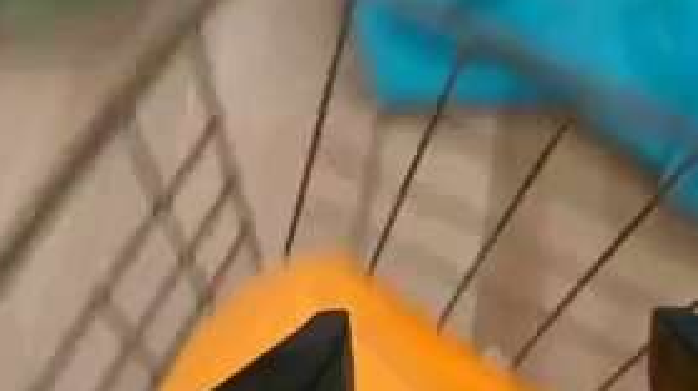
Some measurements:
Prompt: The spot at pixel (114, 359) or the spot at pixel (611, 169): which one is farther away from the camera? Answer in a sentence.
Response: It would be the spot at pixel (611, 169).

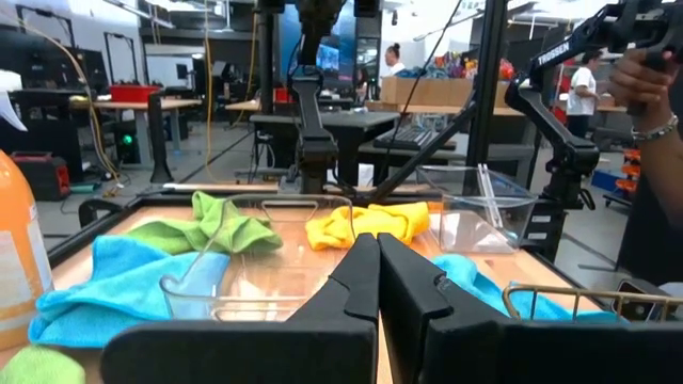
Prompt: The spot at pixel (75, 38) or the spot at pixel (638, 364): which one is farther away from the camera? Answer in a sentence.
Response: It would be the spot at pixel (75, 38).

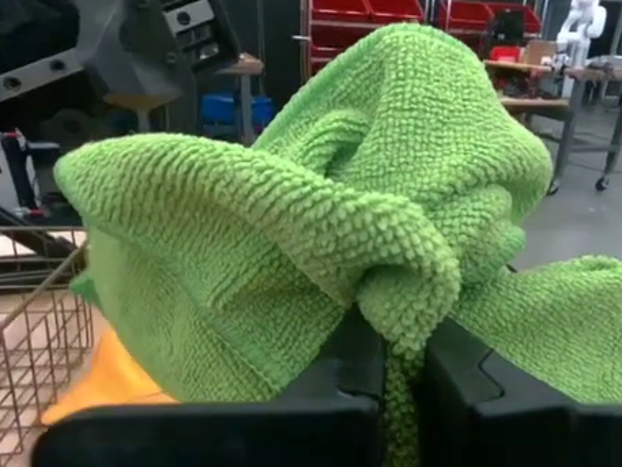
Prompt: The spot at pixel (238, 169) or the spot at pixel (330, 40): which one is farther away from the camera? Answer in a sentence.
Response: It would be the spot at pixel (330, 40).

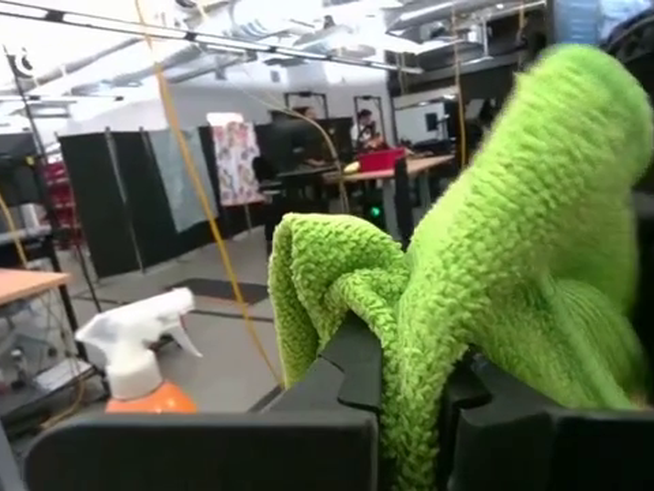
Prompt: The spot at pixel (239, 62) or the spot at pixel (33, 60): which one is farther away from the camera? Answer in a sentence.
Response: It would be the spot at pixel (239, 62).

